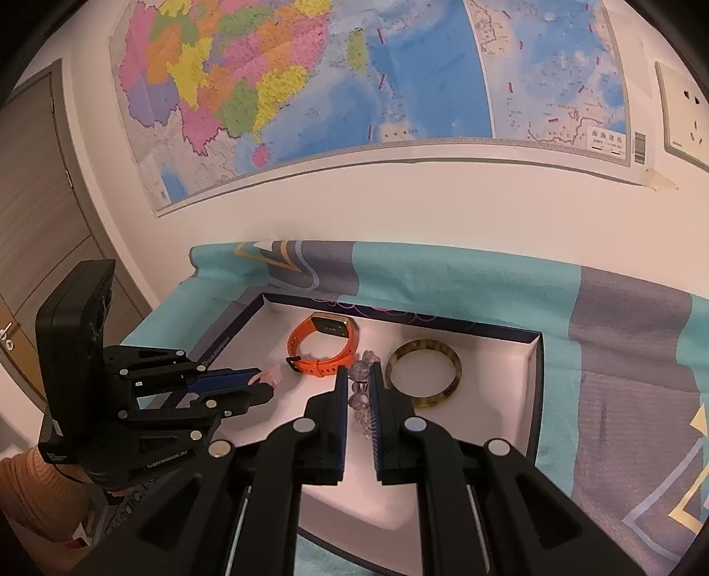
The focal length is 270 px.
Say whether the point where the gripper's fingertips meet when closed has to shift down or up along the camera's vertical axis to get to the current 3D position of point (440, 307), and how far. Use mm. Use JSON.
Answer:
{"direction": "up", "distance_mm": 35}

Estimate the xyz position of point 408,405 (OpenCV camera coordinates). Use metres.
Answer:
(0.018, 0.035, 0.090)

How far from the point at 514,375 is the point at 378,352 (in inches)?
4.77

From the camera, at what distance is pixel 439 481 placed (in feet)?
0.172

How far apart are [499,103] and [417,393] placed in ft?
0.824

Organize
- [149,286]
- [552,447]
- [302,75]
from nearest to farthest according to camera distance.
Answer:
1. [552,447]
2. [302,75]
3. [149,286]

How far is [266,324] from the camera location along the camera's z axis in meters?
0.300

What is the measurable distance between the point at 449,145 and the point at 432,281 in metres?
0.142

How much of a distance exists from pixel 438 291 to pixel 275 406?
20.3 cm

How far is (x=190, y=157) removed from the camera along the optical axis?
363 mm

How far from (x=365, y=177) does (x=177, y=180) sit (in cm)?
42.5

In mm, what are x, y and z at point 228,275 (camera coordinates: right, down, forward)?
(-240, -58, 469)

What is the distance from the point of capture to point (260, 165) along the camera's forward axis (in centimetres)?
31.7

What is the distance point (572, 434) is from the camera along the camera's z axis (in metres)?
0.133

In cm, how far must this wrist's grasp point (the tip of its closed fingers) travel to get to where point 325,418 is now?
4.8

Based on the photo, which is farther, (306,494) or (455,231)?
(455,231)

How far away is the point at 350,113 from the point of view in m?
0.221

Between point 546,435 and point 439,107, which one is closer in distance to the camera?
point 546,435

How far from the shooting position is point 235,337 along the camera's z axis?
11.26 inches

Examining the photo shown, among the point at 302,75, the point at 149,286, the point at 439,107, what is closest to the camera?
the point at 439,107

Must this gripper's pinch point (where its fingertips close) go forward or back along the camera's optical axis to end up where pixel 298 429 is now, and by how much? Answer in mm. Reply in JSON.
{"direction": "back", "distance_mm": 56}

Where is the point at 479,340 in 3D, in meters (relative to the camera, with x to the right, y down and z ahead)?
(0.102, 0.028, 0.207)

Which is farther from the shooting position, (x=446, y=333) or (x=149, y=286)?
(x=149, y=286)

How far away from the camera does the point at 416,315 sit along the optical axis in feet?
0.746

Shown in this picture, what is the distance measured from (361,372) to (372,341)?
4.67 inches

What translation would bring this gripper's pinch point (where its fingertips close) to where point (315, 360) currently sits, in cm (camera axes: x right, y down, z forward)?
(-3.7, 1.0, 10.1)

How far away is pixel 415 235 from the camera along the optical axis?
0.934ft
